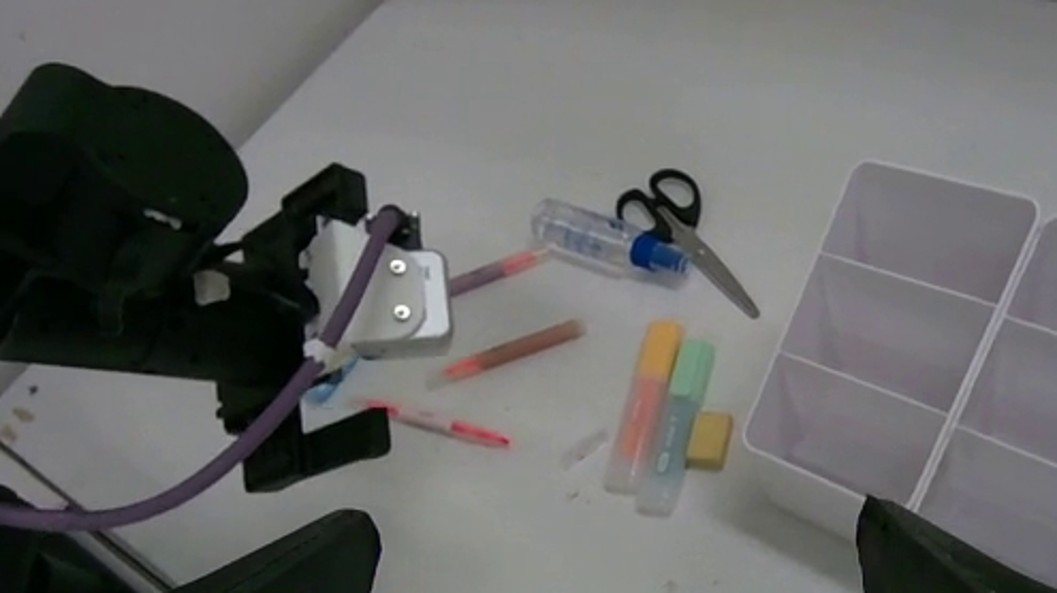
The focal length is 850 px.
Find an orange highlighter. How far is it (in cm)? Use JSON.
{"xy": [633, 449], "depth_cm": 52.3}
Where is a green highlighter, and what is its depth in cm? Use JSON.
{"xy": [663, 483], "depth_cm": 50.7}
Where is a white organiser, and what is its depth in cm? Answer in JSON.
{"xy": [998, 374], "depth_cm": 41.5}
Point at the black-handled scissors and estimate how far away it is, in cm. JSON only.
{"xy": [667, 210], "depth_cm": 62.4}
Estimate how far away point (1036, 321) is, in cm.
41.8
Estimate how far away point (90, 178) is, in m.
0.276
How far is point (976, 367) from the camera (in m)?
0.383
